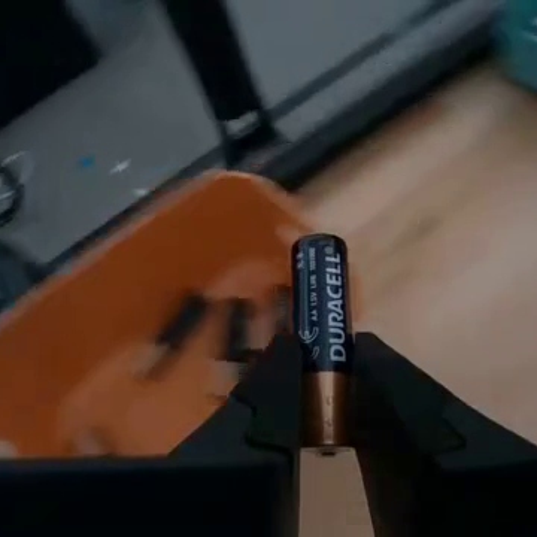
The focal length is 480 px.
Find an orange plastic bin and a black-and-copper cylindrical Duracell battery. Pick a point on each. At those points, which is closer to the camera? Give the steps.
Orange plastic bin: at (82, 358), depth: about 23.4 cm
Black-and-copper cylindrical Duracell battery: at (322, 331), depth: about 9.8 cm
Compare the depths: 9.8 < 23.4
Closer: black-and-copper cylindrical Duracell battery
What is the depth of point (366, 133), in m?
0.279
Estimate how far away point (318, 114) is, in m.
0.280
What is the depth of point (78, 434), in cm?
22.3
